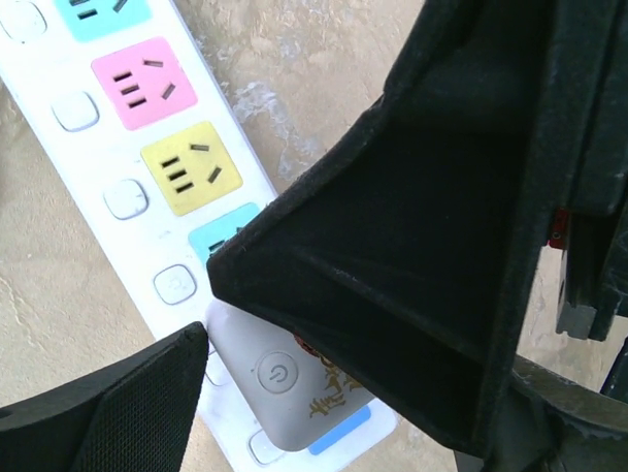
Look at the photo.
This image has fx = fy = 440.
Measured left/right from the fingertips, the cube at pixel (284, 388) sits 0.013 meters to the left.
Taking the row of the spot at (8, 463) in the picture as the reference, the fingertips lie above it.
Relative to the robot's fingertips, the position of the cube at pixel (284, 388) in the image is lower.
